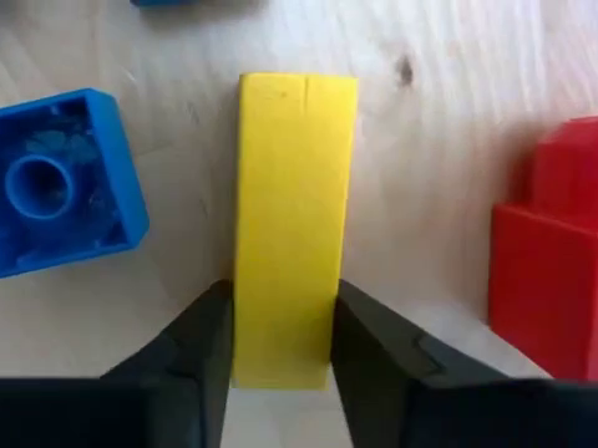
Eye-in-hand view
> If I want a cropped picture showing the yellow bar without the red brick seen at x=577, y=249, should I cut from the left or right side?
right
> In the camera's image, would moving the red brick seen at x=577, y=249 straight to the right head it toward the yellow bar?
no
